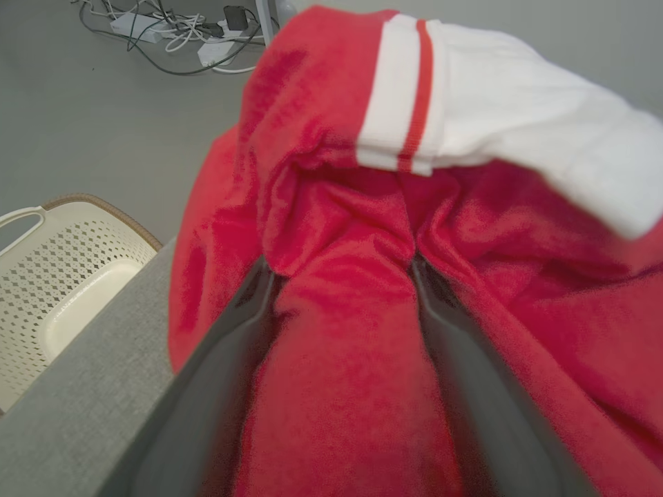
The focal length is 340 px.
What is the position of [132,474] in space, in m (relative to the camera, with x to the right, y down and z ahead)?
(-0.030, 0.034, 0.052)

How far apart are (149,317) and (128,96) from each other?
1.083 meters

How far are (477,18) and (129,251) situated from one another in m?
0.632

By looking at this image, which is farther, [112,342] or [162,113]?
[162,113]

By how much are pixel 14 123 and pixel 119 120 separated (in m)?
0.365

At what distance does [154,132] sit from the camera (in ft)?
2.897

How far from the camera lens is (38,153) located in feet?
2.982

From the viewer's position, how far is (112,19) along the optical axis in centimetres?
125.6

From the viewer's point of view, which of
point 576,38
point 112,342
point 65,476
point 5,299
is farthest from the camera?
point 5,299

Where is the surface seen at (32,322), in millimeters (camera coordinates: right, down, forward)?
(-459, 114, 534)

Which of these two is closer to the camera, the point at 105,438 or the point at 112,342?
the point at 105,438

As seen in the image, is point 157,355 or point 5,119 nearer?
point 157,355

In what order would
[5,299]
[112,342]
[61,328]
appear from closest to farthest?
1. [112,342]
2. [5,299]
3. [61,328]

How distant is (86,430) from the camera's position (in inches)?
5.17

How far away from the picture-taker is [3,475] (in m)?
0.130

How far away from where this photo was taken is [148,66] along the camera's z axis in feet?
3.508

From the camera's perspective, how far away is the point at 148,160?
0.831m

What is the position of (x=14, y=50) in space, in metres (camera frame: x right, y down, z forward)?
(-1.216, -0.763, 1.284)

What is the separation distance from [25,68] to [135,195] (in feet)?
3.009

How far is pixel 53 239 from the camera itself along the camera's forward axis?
0.529 meters

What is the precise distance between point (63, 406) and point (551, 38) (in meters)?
0.578

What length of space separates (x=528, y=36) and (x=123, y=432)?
0.564 meters

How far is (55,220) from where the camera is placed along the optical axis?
1.717 ft
